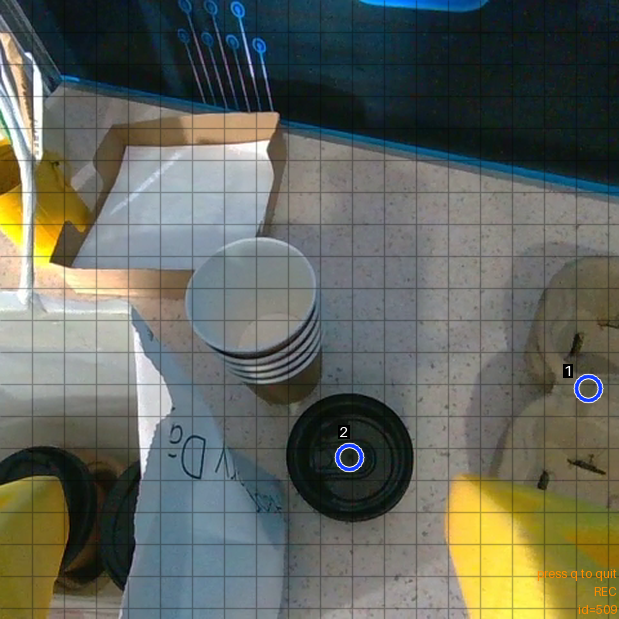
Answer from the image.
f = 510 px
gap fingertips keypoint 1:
0.305 meters
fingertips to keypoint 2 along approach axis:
0.221 meters
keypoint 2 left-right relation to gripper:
right
